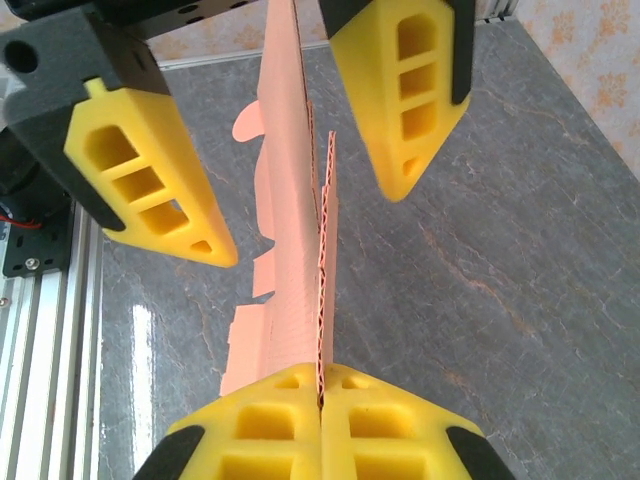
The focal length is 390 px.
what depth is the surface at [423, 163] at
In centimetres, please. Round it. 12 cm
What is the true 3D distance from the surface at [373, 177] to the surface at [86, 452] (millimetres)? 438 mm
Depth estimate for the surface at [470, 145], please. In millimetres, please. 553 mm
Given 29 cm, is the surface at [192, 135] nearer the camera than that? no
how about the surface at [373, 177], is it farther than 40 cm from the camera yes
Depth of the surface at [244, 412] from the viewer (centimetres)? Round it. 7 cm
